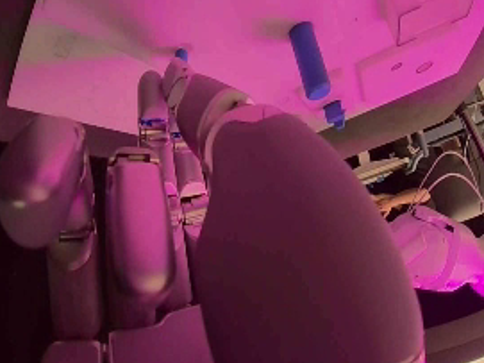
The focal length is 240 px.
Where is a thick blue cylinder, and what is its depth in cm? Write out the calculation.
Position in the image: (313, 72)
Opposite edges: (299, 23), (320, 97)
Size in the image = √((320 − 299)² + (97 − 23)²) = 77 px
Physical size ≈ 4.0 cm
Depth = focal length × physical size / size in the image = 240 × 4.0 / 77 = 12.5 cm
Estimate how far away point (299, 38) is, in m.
0.14
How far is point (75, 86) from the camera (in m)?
0.15
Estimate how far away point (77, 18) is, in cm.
10.1
